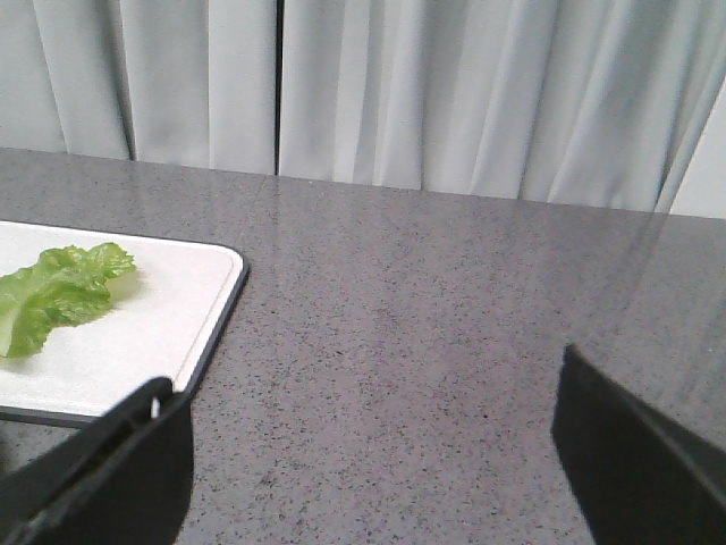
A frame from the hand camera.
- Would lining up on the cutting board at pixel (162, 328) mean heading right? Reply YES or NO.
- NO
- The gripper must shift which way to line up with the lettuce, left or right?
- left
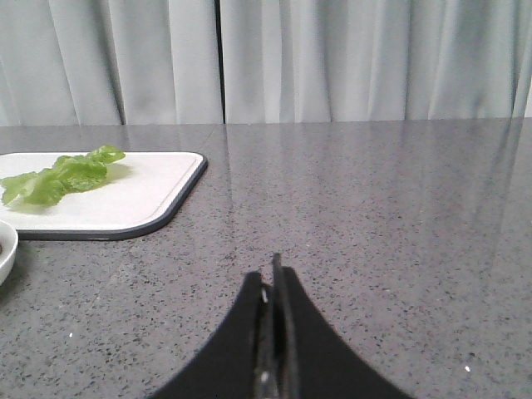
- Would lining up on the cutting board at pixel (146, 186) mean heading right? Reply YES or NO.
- NO
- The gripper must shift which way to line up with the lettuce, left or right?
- left
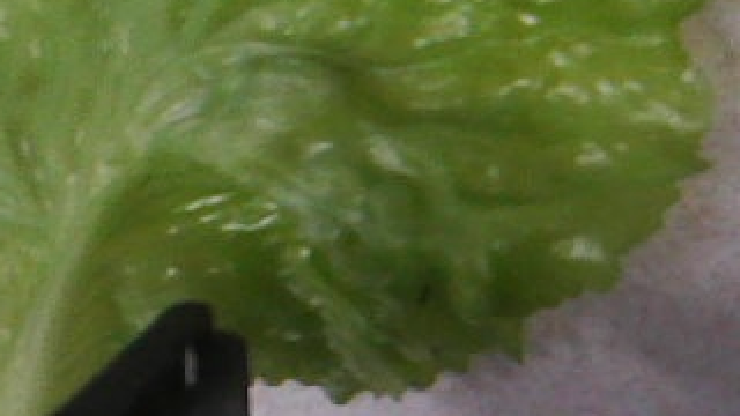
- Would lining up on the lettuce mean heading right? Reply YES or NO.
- NO
